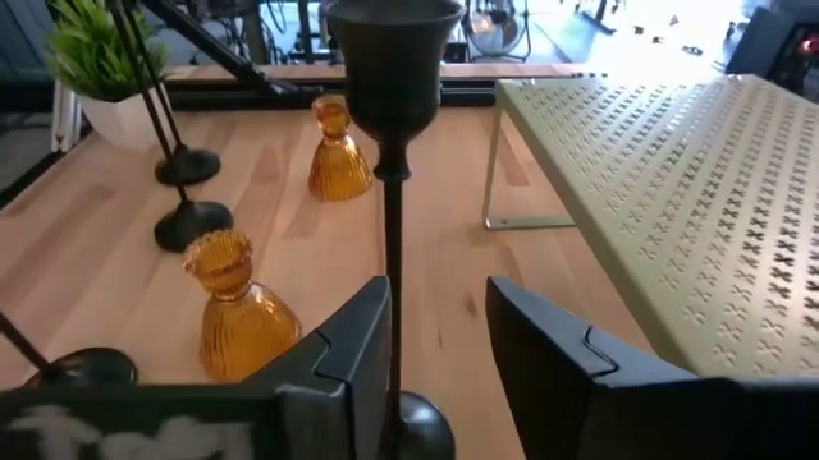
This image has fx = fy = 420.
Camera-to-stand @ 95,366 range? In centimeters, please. Around 26 centimeters
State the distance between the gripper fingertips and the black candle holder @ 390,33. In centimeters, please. Around 6 centimeters
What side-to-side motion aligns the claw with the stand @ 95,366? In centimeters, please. 21 centimeters left
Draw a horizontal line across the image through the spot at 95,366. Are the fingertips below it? No
